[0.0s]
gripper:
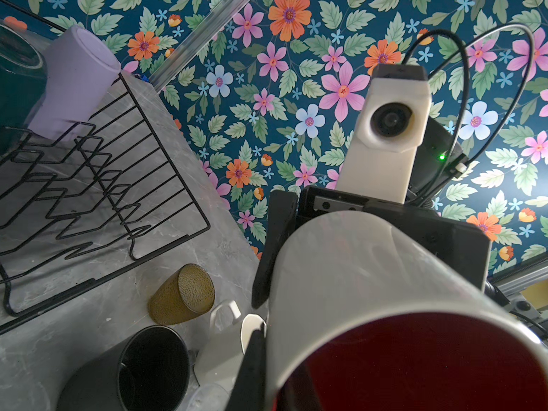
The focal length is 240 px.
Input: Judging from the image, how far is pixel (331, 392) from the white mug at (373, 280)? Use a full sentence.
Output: Between pixel (331, 392) and the white mug at (373, 280), the distance is 75 millimetres.
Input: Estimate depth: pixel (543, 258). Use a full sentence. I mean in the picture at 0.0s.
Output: Seen from the camera, pixel (543, 258) lies at a depth of 615 millimetres.
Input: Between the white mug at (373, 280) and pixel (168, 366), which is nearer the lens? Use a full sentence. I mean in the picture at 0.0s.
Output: Depth-wise, of pixel (168, 366) and the white mug at (373, 280), the nearer is the white mug at (373, 280).
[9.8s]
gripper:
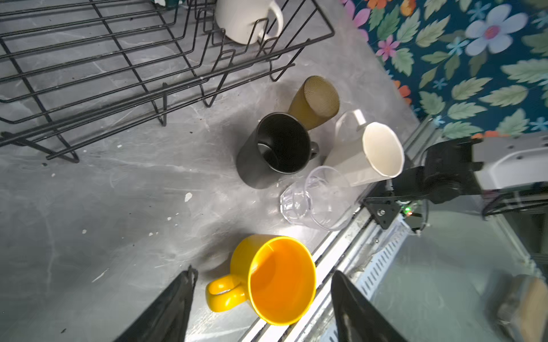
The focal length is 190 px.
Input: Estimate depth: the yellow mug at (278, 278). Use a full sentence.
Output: The distance between the camera and the yellow mug at (278, 278) comes out to 272 millimetres.
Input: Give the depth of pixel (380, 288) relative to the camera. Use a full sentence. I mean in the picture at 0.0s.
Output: Pixel (380, 288) lies at roughly 63 millimetres from the camera.
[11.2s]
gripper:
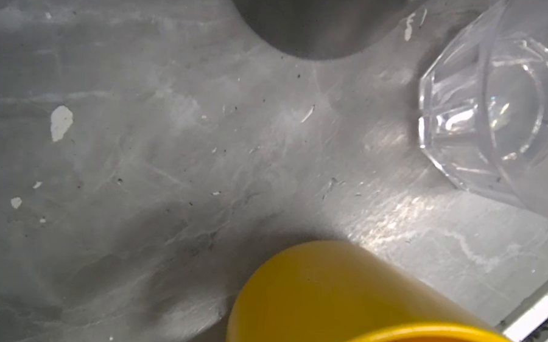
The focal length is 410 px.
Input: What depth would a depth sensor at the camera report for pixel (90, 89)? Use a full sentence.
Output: In camera coordinates, pixel (90, 89) has a depth of 165 millimetres.
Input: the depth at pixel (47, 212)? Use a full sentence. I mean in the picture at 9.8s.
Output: The scene depth at pixel (47, 212) is 218 millimetres.
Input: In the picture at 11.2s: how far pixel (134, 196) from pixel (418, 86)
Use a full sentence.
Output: As the crow flies, pixel (134, 196) to pixel (418, 86) is 127 millimetres.
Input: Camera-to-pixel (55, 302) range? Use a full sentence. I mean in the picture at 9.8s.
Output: The distance between the lens and pixel (55, 302) is 204 millimetres.
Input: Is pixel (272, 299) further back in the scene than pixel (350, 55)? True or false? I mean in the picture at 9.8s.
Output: False
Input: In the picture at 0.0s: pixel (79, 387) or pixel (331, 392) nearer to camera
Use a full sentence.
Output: For pixel (79, 387) versus pixel (331, 392), closer to the camera is pixel (331, 392).
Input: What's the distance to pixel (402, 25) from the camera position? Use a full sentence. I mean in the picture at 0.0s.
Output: The picture puts pixel (402, 25) at a depth of 608 millimetres.
